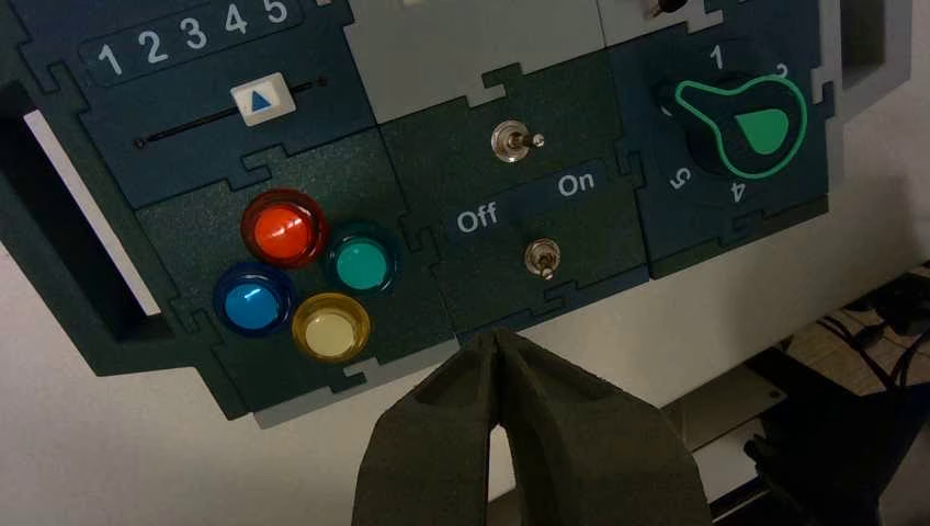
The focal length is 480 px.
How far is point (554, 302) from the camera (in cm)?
22.6
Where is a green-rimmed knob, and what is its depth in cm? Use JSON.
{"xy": [746, 125], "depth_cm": 19.4}
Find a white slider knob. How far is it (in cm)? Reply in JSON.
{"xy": [263, 99], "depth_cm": 16.4}
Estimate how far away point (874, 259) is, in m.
0.364
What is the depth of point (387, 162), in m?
0.193
